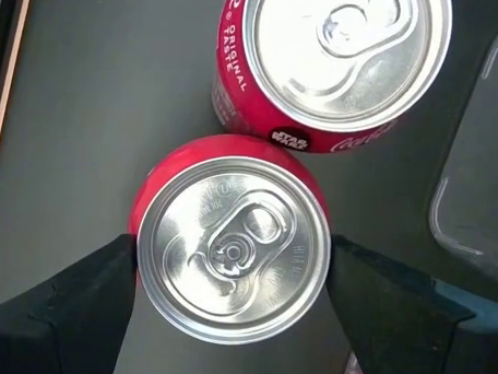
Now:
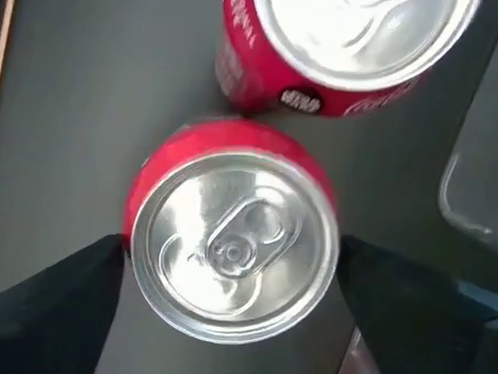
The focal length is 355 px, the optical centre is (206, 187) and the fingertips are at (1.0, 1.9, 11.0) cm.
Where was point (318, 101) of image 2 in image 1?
[305, 141]
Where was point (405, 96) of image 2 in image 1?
[386, 134]
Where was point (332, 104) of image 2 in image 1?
[319, 143]
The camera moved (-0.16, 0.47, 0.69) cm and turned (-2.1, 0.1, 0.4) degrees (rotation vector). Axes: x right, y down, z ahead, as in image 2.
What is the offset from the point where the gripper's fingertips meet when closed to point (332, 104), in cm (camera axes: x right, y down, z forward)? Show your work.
Same point in image 1: (319, 143)
Lens distortion: small
Corrected for the turn = (319, 143) rotated by (2.1, -0.1, -0.4) degrees = (319, 129)
Shift in y = 129 - 104 = 25 px
Pixels from centre = 129 - 187 = -58 px
Depth = (focal length * move down - pixels from centre * move ahead) / shift = (355 * 0.47 - (-58) * 0.69) / 25 = (166.85 - (-40.02)) / 25 = 206.87 / 25 = 8.3 cm
Right of the camera = (x - centre x) * depth / focal length = (332 - 206) * 8.3 / 355 = 2.9 cm
Down from the camera = (y - centre y) * depth / focal length = (104 - 187) * 8.3 / 355 = -1.9 cm
From the fingertips = (right, down, depth) - fingertips = (2.9, -1.9, 8.3) - (1.0, 1.9, 11.0) = (1.9, -3.8, -2.7) cm
If I closed now, would that point be between the fingertips? no
